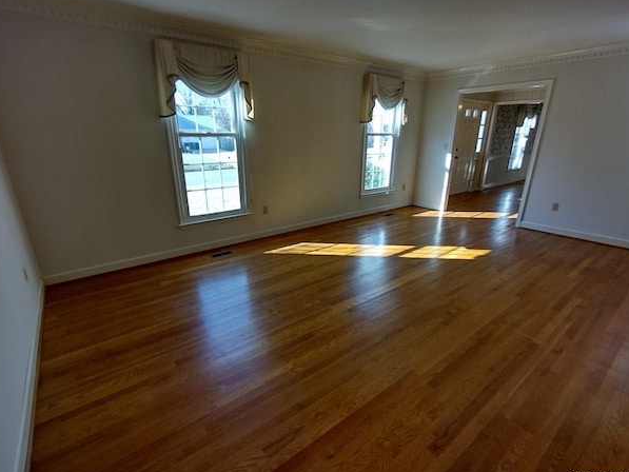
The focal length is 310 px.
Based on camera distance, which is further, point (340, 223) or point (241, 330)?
point (340, 223)

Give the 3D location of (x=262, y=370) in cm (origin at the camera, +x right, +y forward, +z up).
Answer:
(-32, 187, -82)

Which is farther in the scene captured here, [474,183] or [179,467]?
[474,183]

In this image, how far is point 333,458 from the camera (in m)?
1.37

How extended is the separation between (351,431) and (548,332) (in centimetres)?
172

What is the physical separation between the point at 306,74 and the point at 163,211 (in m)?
2.49

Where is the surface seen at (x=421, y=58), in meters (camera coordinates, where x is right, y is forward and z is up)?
(1.50, 4.46, 2.49)

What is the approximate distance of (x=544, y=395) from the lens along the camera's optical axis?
1738 millimetres

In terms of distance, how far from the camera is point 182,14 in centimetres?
276

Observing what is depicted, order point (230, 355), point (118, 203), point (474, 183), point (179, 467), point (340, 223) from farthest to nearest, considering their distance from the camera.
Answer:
point (474, 183) > point (340, 223) > point (118, 203) > point (230, 355) > point (179, 467)

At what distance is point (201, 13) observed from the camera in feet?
9.01

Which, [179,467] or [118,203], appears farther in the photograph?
[118,203]

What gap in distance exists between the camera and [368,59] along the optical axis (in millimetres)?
4503

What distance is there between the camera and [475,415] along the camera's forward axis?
160 centimetres

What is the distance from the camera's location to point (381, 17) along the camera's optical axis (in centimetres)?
285

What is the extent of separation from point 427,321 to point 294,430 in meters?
1.34

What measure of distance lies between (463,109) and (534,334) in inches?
226

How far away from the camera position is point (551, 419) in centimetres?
159

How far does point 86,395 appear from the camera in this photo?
167 centimetres

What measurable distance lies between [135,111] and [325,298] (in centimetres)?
254

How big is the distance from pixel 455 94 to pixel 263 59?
11.1 feet

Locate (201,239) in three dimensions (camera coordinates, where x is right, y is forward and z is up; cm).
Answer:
(-138, 374, -5)

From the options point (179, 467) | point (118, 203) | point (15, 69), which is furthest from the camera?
point (118, 203)
